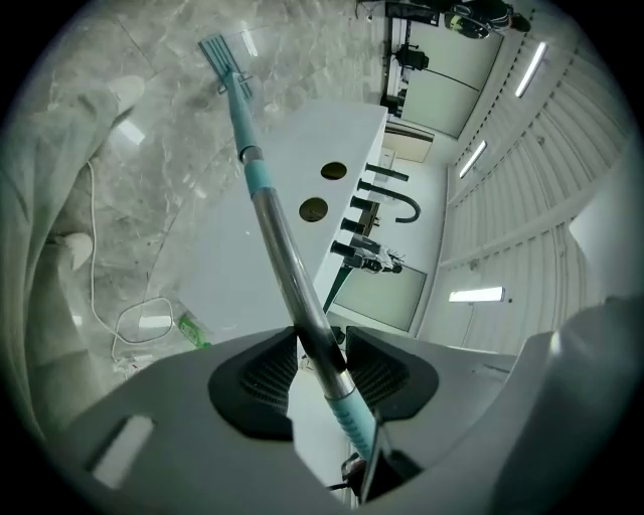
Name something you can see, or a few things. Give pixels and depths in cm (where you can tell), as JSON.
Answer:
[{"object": "handle", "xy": [293, 282], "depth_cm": 10.4}, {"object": "white cord", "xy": [132, 323]}]

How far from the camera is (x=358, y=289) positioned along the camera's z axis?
12.143ft

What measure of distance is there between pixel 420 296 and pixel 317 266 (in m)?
4.020

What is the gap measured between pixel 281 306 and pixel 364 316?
3520 millimetres

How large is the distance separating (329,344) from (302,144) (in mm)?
838

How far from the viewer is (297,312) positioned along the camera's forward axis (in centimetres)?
10.1

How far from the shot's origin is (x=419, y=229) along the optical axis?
370.5cm

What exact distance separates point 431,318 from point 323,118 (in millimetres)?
4167

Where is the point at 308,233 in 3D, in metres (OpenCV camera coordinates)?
(-0.043, -0.079, 0.529)

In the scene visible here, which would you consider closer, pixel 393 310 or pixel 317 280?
pixel 317 280

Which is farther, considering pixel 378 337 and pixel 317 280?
pixel 317 280

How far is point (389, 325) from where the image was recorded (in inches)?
133.97

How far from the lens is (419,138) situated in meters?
3.454

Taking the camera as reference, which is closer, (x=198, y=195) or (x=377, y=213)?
(x=198, y=195)

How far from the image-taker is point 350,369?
8.7 centimetres

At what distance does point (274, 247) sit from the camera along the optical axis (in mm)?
108

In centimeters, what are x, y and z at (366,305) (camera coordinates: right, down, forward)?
(114.6, 122.8, 358.9)

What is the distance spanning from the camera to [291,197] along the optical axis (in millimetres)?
579
